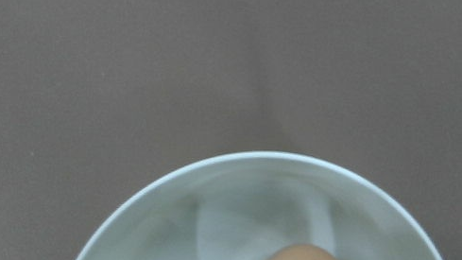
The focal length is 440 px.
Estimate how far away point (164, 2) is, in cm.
17.5
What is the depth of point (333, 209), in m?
0.17
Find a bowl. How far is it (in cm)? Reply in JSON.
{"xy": [176, 256], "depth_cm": 16.4}
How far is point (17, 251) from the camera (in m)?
0.17
